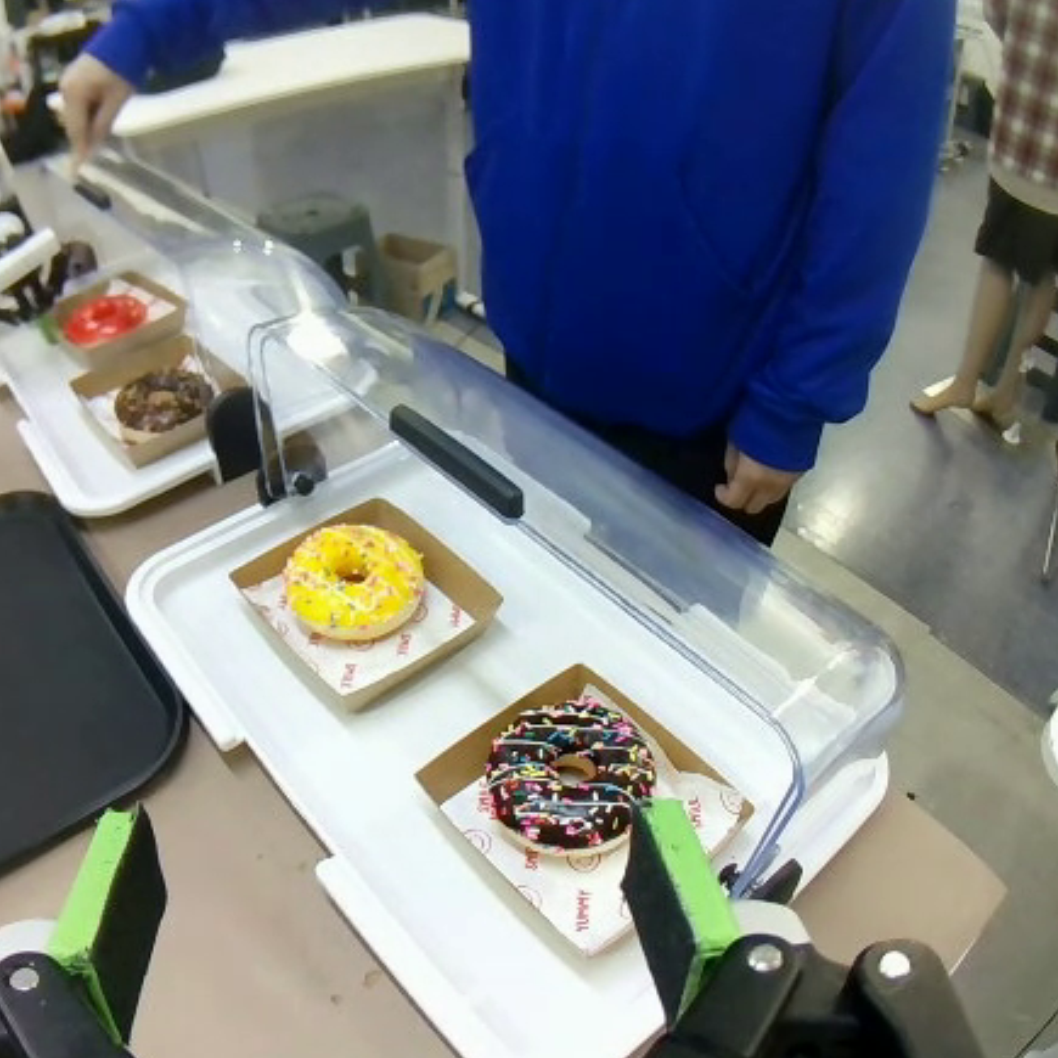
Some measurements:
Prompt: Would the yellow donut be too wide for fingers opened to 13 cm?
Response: No.

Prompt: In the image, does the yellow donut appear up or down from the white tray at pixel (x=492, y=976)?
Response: up

